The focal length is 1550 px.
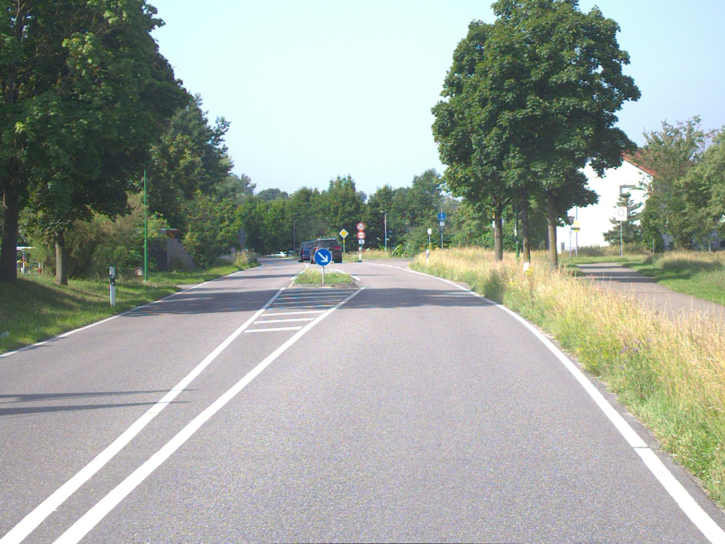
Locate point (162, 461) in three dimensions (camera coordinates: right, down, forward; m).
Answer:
(-1.38, 1.30, 10.76)

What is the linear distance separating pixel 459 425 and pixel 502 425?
0.37 meters

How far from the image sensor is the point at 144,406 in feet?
47.6

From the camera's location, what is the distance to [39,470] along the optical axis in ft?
34.2

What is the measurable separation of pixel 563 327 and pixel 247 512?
18.5 metres

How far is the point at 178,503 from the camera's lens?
29.4 ft

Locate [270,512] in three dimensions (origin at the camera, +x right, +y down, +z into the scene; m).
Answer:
(-0.51, 1.33, 8.69)

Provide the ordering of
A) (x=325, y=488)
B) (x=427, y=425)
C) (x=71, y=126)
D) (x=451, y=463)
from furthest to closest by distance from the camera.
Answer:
(x=71, y=126), (x=427, y=425), (x=451, y=463), (x=325, y=488)

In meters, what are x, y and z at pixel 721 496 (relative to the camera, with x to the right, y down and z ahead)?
(2.19, 1.36, 9.47)

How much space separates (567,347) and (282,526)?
14.7 meters

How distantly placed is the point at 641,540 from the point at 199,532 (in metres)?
2.28

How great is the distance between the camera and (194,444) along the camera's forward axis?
1168 centimetres

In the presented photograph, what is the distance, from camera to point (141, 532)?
8.08 metres

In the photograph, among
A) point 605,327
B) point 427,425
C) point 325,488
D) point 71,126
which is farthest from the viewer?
point 71,126

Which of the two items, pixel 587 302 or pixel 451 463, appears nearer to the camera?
pixel 451 463

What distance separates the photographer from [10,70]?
1550 inches

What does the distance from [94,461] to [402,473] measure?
6.99 ft

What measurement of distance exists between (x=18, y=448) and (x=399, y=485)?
11.4 feet

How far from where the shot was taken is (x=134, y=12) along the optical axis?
39040 mm

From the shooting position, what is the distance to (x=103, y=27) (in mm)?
41541

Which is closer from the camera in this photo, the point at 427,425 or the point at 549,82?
the point at 427,425

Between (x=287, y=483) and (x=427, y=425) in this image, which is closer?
(x=287, y=483)

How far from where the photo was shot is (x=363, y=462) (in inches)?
426
